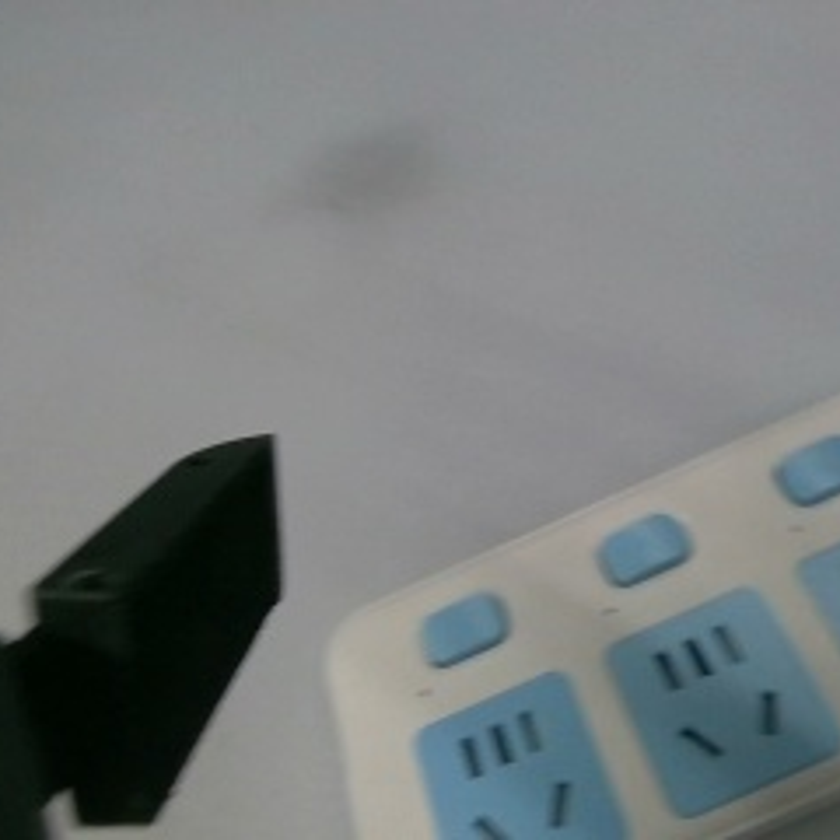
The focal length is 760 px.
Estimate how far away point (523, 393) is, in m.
0.224
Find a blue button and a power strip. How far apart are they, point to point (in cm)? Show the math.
Blue button: at (645, 551), depth ≈ 15.8 cm
Power strip: at (635, 680), depth ≈ 14.6 cm
Gap across the image ≈ 2.3 cm
Depth gap = 15.8 − 14.6 = 1.2 cm
Straight-line distance = √(gap across the image² + depth gap²) = √(2.3² + 1.2²) = 2.6 cm
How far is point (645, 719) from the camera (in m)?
0.142
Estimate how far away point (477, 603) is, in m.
0.163
